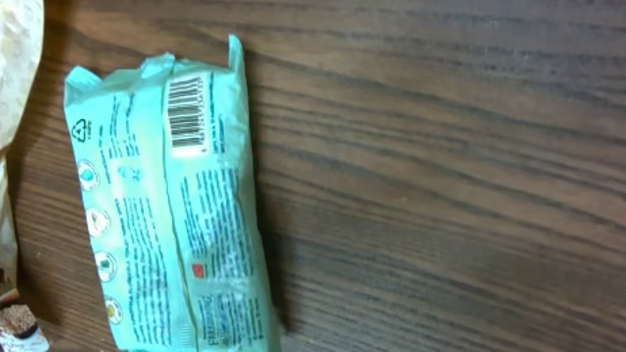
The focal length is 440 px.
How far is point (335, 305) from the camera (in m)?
0.180
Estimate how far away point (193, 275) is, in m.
0.169
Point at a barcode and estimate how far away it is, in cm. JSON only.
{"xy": [187, 88], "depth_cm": 15.3}
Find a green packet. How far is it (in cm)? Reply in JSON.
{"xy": [156, 119], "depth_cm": 15.7}
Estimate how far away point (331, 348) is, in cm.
18.6
